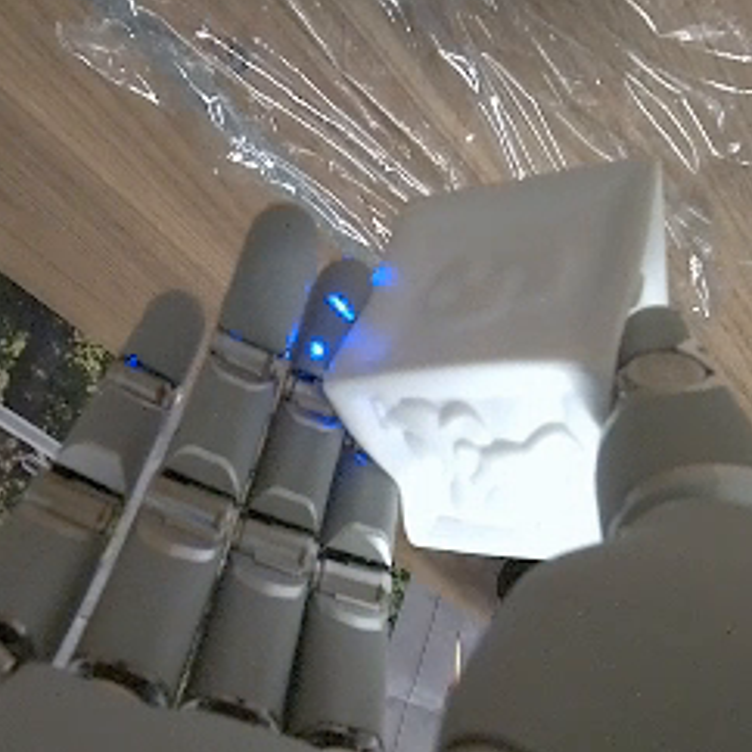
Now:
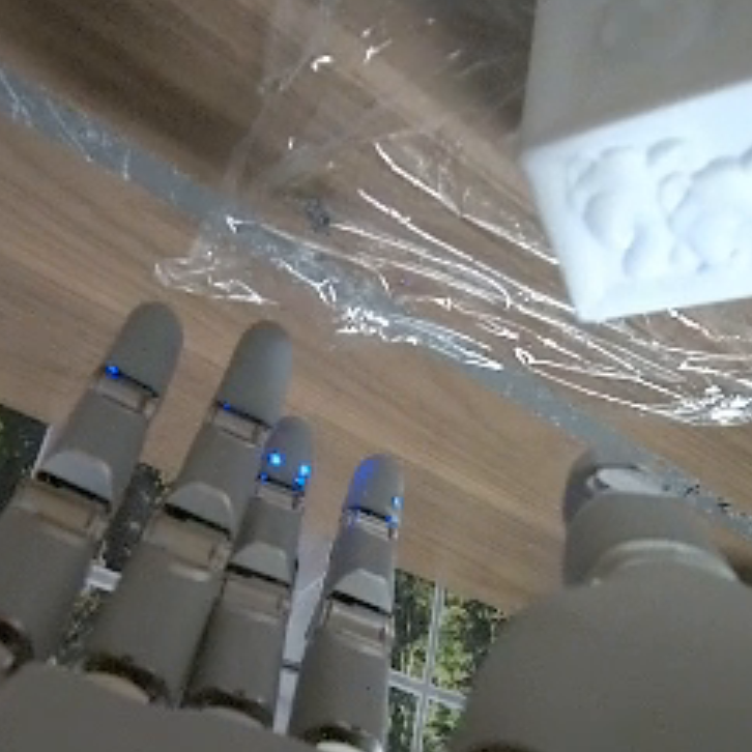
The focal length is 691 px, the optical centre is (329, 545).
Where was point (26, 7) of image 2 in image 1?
out of view
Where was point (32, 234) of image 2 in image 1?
out of view
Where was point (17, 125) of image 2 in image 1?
out of view
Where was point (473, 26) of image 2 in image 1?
out of view
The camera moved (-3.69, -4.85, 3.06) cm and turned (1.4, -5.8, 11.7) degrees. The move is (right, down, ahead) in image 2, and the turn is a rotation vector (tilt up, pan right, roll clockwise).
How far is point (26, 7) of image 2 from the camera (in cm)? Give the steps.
Same point in image 1: out of view, so can't triangulate
Depth ≈ 18.9 cm
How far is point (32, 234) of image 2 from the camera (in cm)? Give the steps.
Same point in image 1: out of view, so can't triangulate
Depth ≈ 27.9 cm
